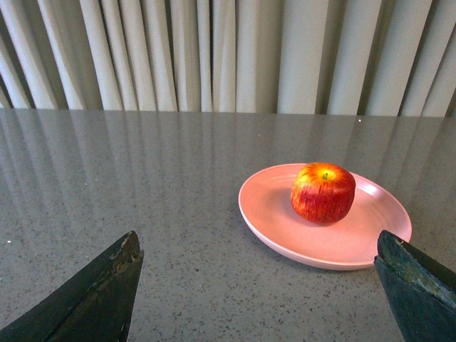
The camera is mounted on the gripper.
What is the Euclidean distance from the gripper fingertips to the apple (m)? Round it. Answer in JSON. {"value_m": 0.22}
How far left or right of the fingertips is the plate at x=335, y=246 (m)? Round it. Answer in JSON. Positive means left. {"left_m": -0.11}
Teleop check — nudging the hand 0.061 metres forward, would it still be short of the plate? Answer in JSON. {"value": true}
